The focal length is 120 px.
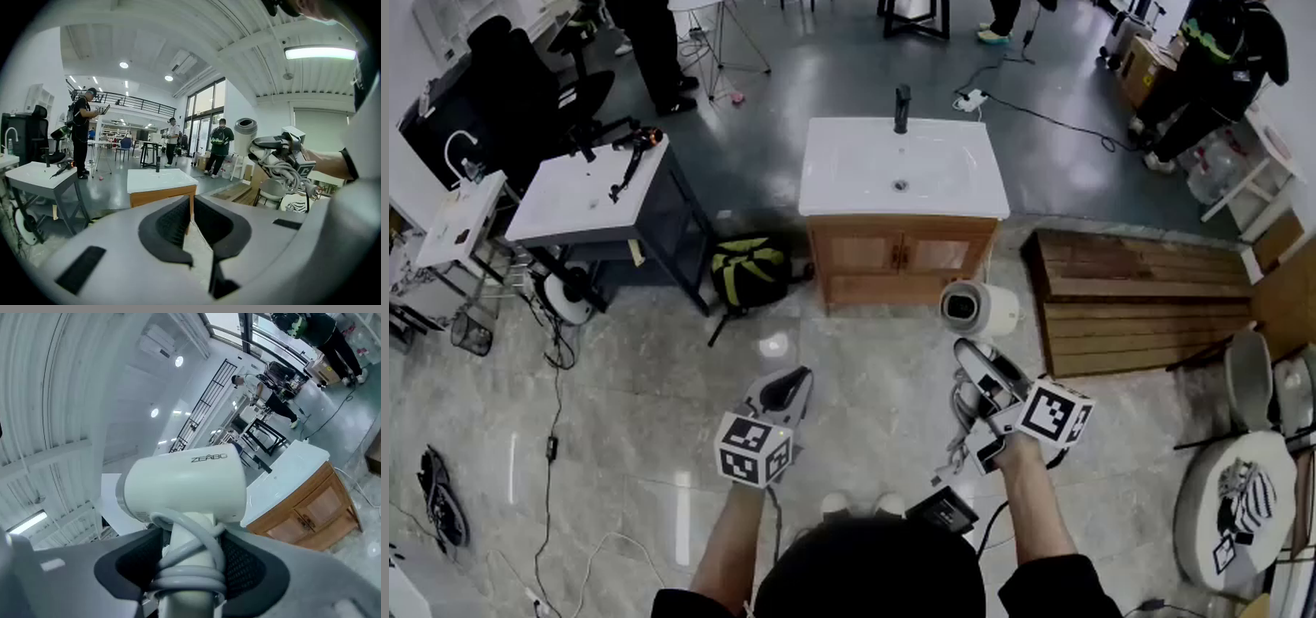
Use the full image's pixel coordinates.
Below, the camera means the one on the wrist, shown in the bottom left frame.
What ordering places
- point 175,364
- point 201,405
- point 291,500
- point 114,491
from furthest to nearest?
point 201,405
point 175,364
point 114,491
point 291,500

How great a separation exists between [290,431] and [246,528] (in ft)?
7.350

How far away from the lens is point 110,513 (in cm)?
216.4

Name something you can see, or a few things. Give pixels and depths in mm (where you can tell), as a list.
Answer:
- sink counter (300, 470): 464 mm
- hair dryer (186, 488)

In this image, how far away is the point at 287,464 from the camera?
603 millimetres

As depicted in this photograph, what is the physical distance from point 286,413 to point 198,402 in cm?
485.3

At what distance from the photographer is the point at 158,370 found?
4.631 metres

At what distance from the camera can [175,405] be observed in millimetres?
6919

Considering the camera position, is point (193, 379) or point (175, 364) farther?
point (193, 379)

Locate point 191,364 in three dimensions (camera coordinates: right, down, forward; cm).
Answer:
(7.4, -539.9, 526.2)

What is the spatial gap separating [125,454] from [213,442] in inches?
218.59

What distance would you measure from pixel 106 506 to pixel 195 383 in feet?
21.571

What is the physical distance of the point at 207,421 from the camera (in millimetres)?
5937

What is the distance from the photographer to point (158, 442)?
27.557 ft

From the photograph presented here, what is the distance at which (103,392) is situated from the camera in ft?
3.550

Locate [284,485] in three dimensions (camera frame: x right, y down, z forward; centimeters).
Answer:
(48.4, 10.0, 51.2)

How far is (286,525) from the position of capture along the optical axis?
1.617 ft

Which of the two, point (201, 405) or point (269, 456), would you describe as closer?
point (269, 456)
